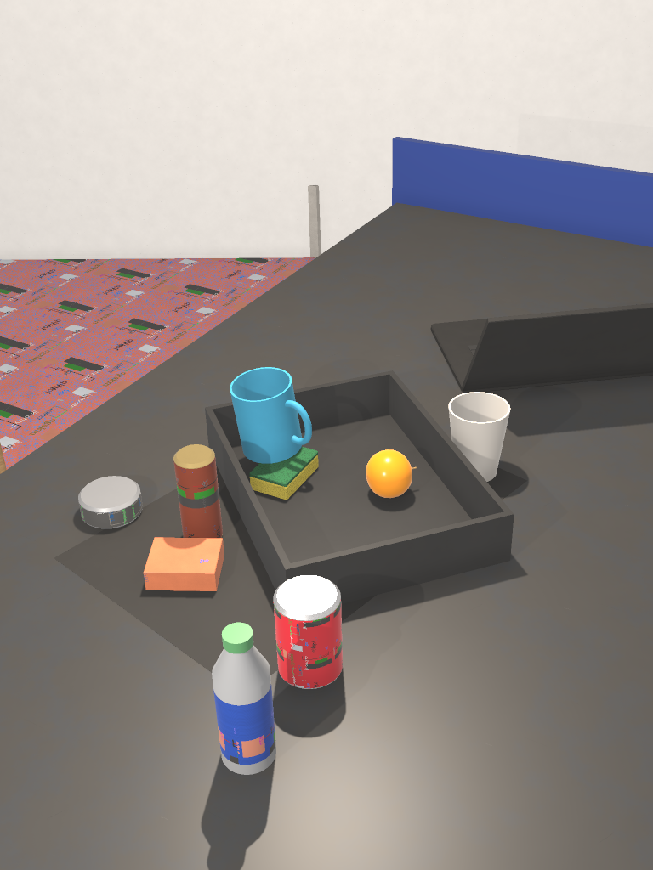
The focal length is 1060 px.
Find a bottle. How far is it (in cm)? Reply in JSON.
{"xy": [244, 703], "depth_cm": 103.3}
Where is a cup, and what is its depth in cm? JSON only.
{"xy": [479, 435], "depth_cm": 145.8}
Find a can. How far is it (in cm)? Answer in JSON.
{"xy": [309, 631], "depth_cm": 113.4}
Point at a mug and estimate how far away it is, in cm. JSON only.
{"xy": [269, 417], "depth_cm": 146.6}
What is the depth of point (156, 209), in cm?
445.2
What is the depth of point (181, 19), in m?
4.037
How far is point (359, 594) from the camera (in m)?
1.306
